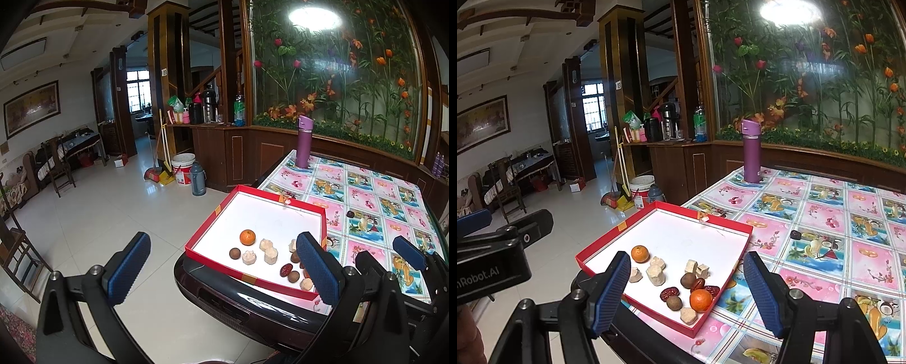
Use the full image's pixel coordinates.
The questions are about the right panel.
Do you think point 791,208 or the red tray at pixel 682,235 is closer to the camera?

red tray at pixel 682,235

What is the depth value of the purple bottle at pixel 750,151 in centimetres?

65.4

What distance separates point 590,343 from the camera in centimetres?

4.8

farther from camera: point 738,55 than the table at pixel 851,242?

Yes.

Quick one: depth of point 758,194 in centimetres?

59.0

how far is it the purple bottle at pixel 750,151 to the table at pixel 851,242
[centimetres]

43.9

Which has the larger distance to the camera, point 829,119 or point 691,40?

point 691,40

